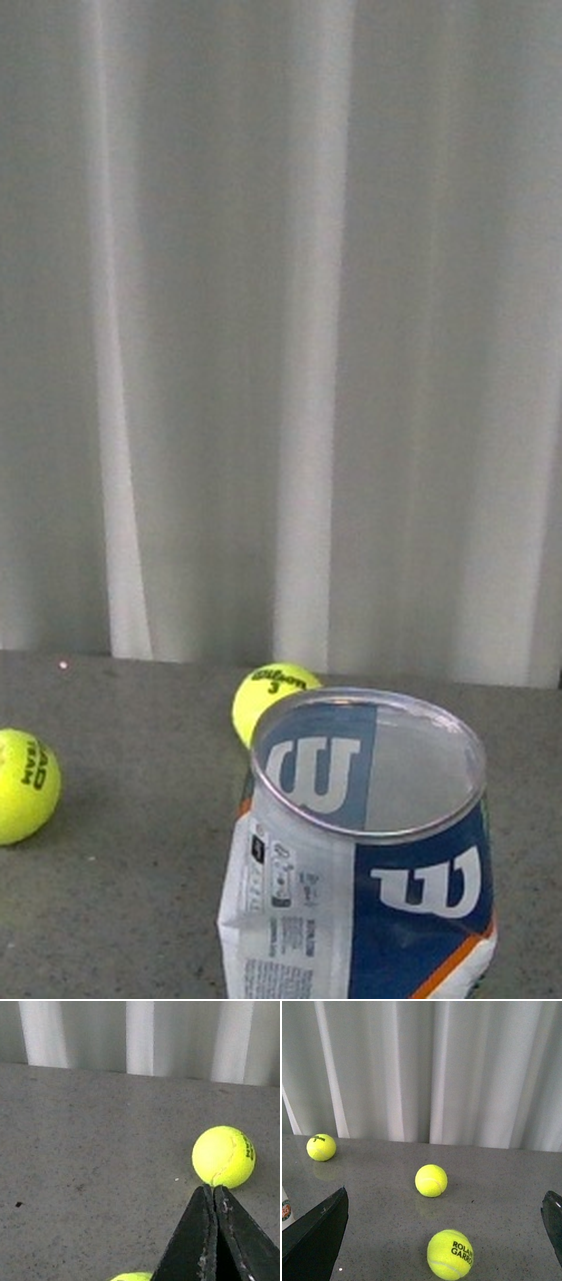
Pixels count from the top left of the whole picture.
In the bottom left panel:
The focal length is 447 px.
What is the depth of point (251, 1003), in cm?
59.9
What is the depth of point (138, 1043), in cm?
65.8
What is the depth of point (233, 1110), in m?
0.616
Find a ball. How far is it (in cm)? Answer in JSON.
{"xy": [222, 1155], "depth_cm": 45.2}
